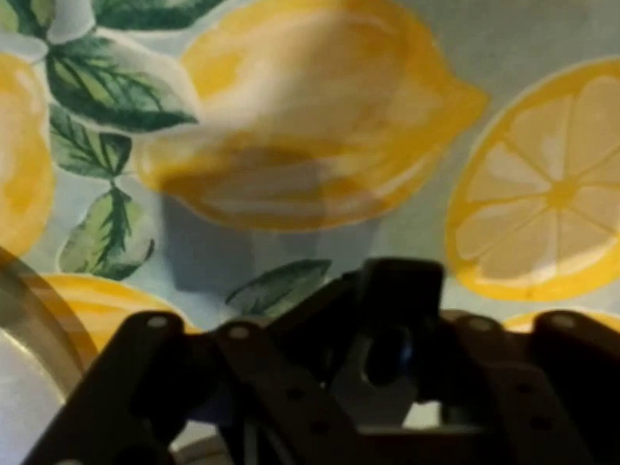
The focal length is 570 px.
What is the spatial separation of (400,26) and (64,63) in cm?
8.1

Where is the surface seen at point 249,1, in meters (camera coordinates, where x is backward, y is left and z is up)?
(-0.132, 0.014, 0.053)

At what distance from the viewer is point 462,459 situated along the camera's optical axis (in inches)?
3.67

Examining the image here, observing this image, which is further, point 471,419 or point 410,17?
point 410,17

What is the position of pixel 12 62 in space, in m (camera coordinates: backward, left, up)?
(-0.129, 0.070, 0.040)

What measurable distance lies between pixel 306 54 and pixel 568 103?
7.1 centimetres

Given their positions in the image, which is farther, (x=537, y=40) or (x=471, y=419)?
(x=537, y=40)

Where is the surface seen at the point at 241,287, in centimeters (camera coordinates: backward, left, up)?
(-17.5, 2.1, -1.7)

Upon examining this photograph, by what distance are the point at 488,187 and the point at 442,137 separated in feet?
0.073

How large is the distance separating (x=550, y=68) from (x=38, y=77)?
0.127 metres

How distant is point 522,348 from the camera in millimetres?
126

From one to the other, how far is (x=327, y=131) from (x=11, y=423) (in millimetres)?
125

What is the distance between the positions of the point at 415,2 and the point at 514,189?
2.47 inches

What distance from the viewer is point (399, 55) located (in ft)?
0.474

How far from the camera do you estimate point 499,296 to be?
19.3cm

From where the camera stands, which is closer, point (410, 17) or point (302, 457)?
point (302, 457)

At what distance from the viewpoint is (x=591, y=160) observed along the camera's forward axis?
169 millimetres

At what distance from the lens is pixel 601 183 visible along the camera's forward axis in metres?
0.174

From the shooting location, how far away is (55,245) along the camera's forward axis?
15.8 cm

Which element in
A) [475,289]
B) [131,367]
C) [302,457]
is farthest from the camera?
[475,289]

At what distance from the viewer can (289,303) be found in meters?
0.181

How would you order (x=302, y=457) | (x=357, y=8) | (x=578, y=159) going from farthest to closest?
1. (x=578, y=159)
2. (x=357, y=8)
3. (x=302, y=457)

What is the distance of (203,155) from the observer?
150 millimetres
